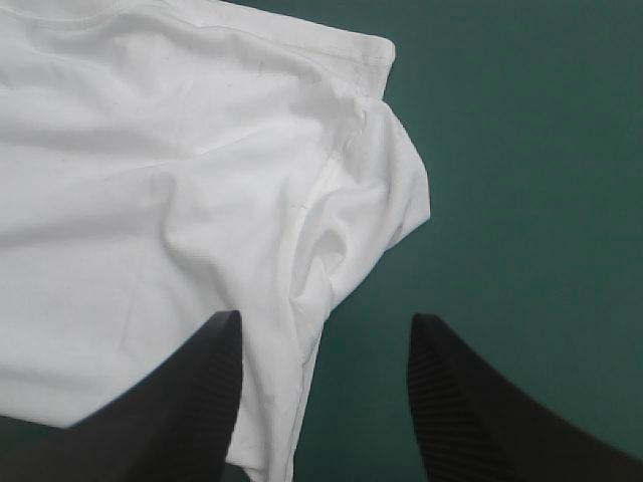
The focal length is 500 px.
What distance is the bunched sleeve seen at (387, 192) from the camera at? Tell me briefly. Answer: Depth: 35.9 centimetres.
How far off is the T-shirt seen at (152, 181) from whoever took this picture? Answer in a sentence. Answer: I'd estimate 36.1 centimetres.
Give the range difference of the spot at (376, 438) relative to the spot at (29, 458). Answer in a sentence. Answer: That's about 27.5 centimetres.
What distance separates the spot at (125, 313) from the camera? Tell me briefly. Answer: Around 34.8 centimetres.
Nearer to camera: the spot at (336, 308), or the spot at (458, 398)? Answer in a sentence. Answer: That would be the spot at (458, 398).
depth from camera for the spot at (294, 146)
Answer in a sentence. Answer: The spot at (294, 146) sits about 36.8 centimetres away.
depth from camera for the spot at (365, 161)
Answer in a sentence. Answer: The depth is 36.4 centimetres.
